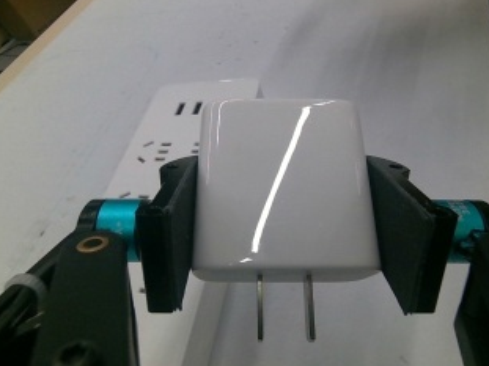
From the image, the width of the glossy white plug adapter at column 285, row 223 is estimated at 4.1 cm.
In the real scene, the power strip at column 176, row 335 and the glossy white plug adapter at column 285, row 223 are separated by 10.8 cm, point to point.
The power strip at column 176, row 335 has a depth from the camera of 15.5 cm.
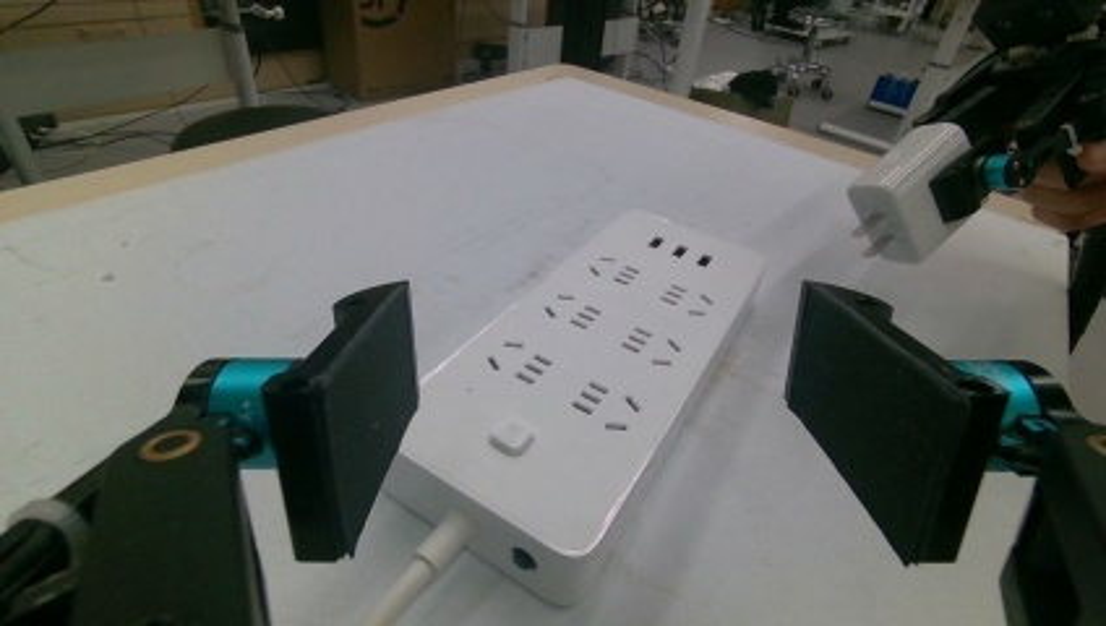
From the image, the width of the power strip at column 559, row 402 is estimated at 8.8 cm.
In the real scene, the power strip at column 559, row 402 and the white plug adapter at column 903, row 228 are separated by 18.2 cm, point to point.
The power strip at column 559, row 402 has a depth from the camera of 21.0 cm.
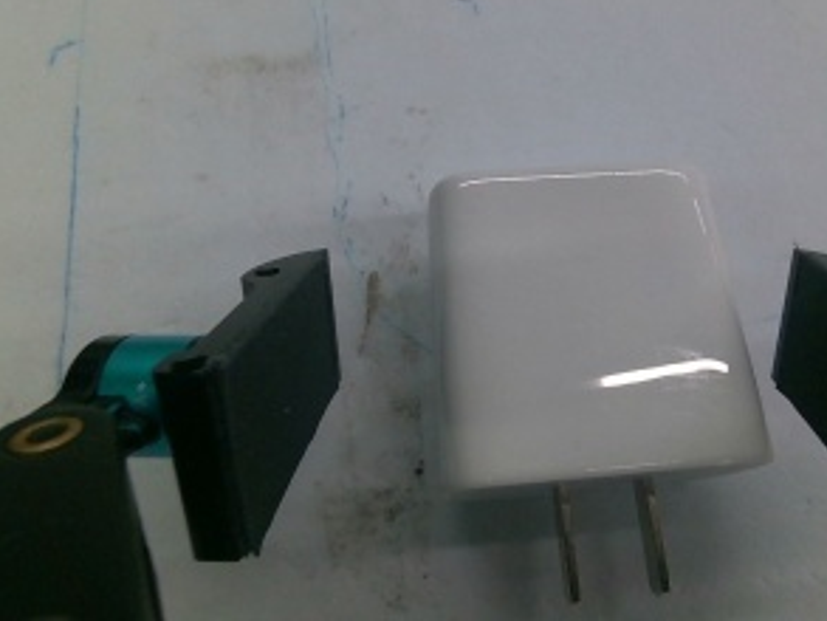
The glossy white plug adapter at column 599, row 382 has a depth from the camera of 8.6 cm.
